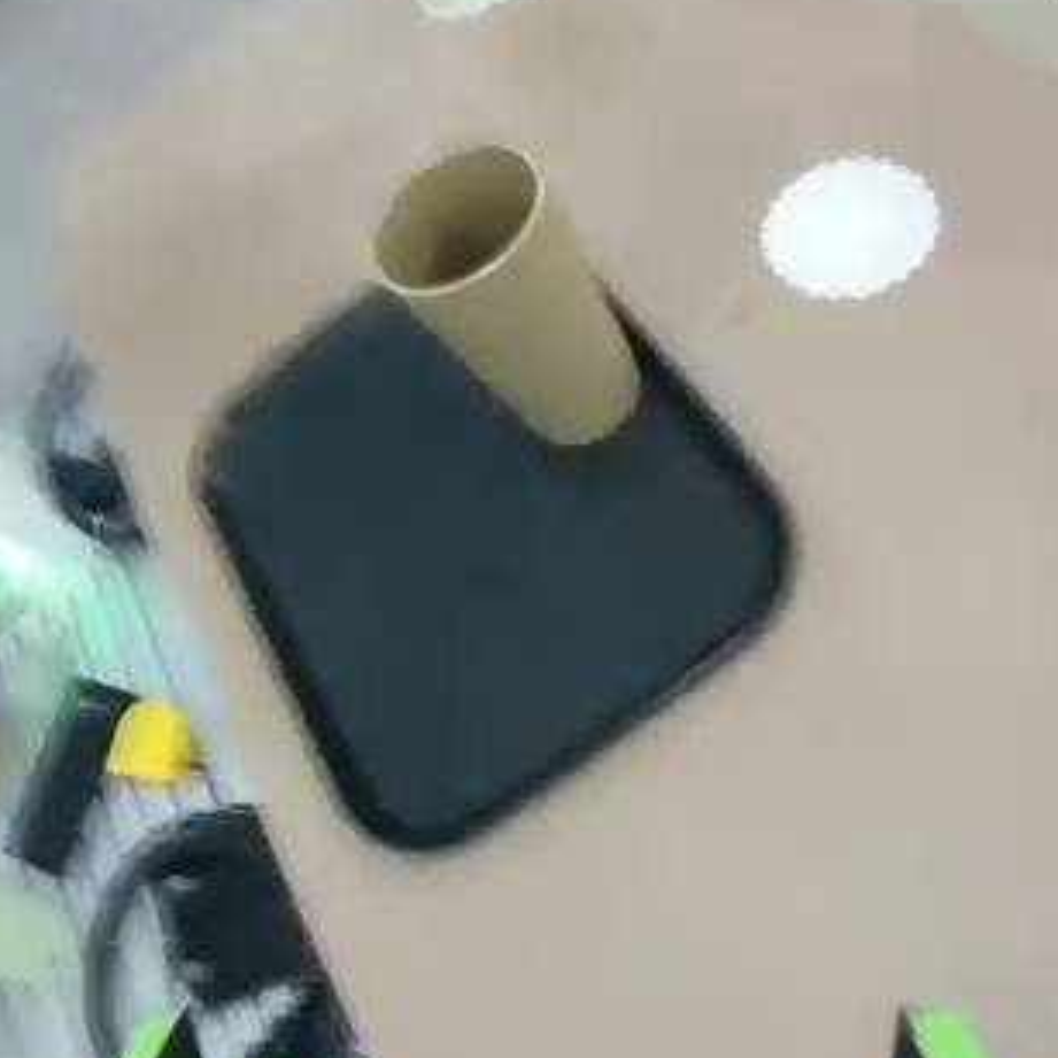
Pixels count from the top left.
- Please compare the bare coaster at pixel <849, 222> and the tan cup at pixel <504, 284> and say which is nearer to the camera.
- the tan cup
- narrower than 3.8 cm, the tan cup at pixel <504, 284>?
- nope
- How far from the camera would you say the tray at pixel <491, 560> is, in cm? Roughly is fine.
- 65 cm
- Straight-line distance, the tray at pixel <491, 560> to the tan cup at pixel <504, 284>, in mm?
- 171 mm
